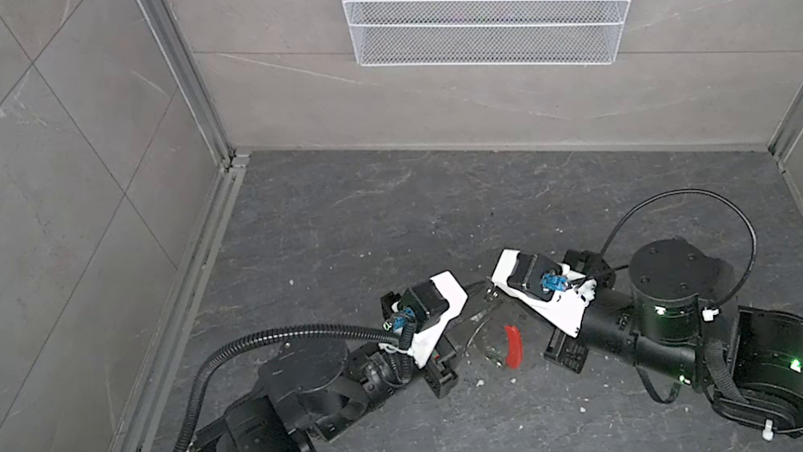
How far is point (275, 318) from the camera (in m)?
0.98
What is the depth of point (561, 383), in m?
0.91
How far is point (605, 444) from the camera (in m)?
0.85
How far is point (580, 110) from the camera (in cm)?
118.6
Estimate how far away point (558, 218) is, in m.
1.13
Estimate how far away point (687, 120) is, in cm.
121.3
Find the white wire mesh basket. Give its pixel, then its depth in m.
(426, 25), 0.948 m
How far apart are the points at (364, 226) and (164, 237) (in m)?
0.35
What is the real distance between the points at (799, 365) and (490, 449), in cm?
53.8
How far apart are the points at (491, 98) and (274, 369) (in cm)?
80.5
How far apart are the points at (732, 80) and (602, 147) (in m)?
0.28
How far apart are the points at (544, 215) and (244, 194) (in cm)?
59.4
